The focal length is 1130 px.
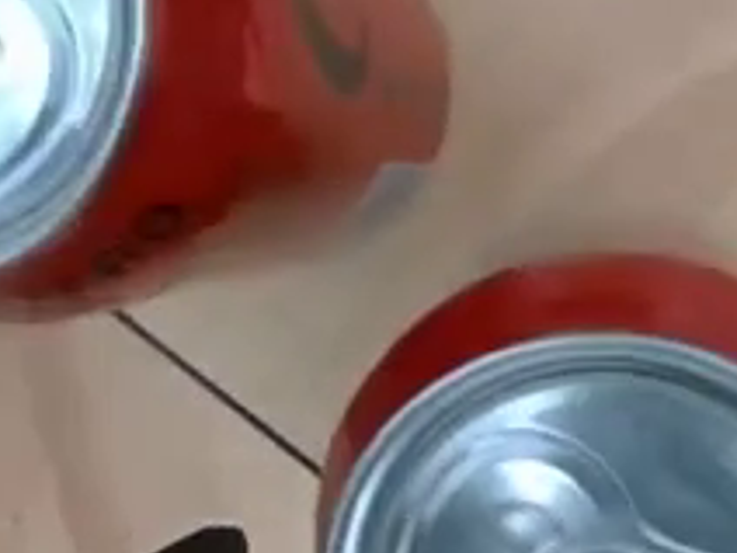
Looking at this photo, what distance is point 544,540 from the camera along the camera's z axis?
103 mm

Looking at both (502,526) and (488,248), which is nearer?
(502,526)

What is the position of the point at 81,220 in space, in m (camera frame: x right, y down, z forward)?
(-0.027, -0.005, 0.115)

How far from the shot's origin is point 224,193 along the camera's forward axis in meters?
0.127

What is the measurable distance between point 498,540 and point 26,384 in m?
0.230

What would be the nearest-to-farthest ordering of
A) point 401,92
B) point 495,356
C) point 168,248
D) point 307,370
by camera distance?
1. point 495,356
2. point 168,248
3. point 401,92
4. point 307,370

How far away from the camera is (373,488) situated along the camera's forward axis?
0.106 meters

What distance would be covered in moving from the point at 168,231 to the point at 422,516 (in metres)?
0.042

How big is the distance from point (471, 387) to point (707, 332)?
2.2cm

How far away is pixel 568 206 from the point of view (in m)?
0.223

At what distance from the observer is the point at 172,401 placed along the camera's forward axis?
0.299 metres

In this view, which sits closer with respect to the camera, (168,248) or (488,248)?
(168,248)

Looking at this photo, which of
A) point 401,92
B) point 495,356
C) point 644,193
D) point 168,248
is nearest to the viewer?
point 495,356

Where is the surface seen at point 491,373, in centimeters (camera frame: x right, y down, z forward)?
(1.1, 0.9, 10.2)

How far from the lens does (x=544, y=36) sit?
8.73 inches

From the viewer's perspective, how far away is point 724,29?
0.212m

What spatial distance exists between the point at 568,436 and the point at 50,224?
54mm

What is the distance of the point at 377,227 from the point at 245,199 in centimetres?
10.3

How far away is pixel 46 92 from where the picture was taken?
4.46 inches

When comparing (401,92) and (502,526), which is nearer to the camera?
(502,526)

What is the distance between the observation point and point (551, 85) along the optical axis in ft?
0.729

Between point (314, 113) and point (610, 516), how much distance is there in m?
0.064

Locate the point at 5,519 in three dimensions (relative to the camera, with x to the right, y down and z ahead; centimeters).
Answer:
(-9.7, 6.6, 31.5)
